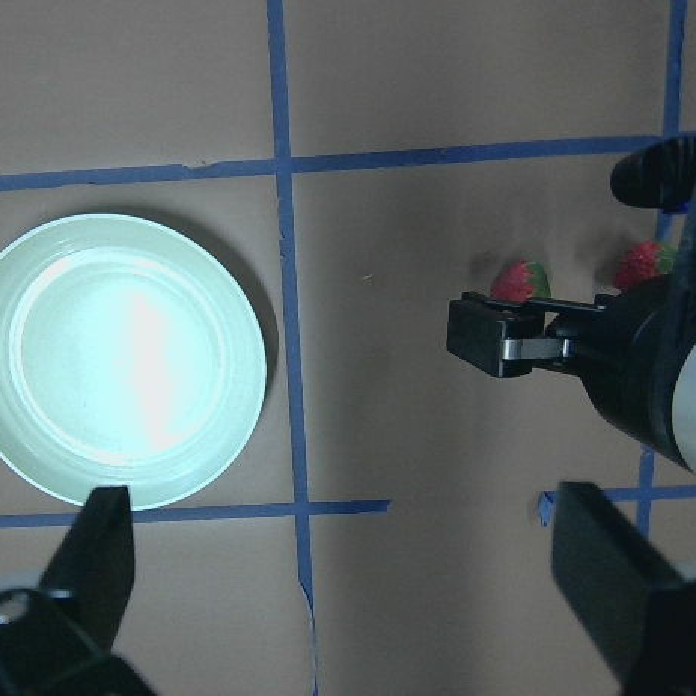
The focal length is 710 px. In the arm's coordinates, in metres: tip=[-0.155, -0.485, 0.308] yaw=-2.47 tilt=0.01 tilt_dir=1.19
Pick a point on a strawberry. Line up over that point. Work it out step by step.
Strawberry: at (525, 280)
Where the gripper would land: (323, 292)
Error right in the picture ~ 0.121 m
Error up in the picture ~ 0.010 m
Picture right, in the arm's axes = (cos(yaw), sin(yaw)) = (cos(-2.47), sin(-2.47)) = (-0.783, -0.622)
Picture up, in the arm's axes = (-sin(yaw), cos(yaw)) = (0.622, -0.783)
Move = error right * picture right + error up * picture up = 0.121 * (-0.783, -0.622) + 0.010 * (0.622, -0.783) = (-0.089, -0.083) m
New position = tip + move = (-0.155, -0.485) + (-0.089, -0.083) = (-0.244, -0.568) m
Distance to move = sqrt((-0.089)**2 + (-0.083)**2) = 0.122 m
Lined up already (within 0.02 m)? 0.122 >= 0.02, so no
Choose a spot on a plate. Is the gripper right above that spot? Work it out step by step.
Plate: at (113, 350)
Where the gripper would land: (323, 292)
Error right in the picture ~ -0.137 m
Error up in the picture ~ -0.036 m
Picture right, in the arm's axes = (cos(yaw), sin(yaw)) = (cos(-2.47), sin(-2.47)) = (-0.783, -0.622)
Picture up, in the arm's axes = (-sin(yaw), cos(yaw)) = (0.622, -0.783)
Move = error right * picture right + error up * picture up = -0.137 * (-0.783, -0.622) + (-0.036) * (0.622, -0.783) = (0.085, 0.113) m
New position = tip + move = (-0.155, -0.485) + (0.085, 0.113) = (-0.070, -0.372) m
Distance to move = sqrt(0.085**2 + 0.113**2) = 0.141 m
Lined up (within 0.02 m)? 0.141 >= 0.02, so no
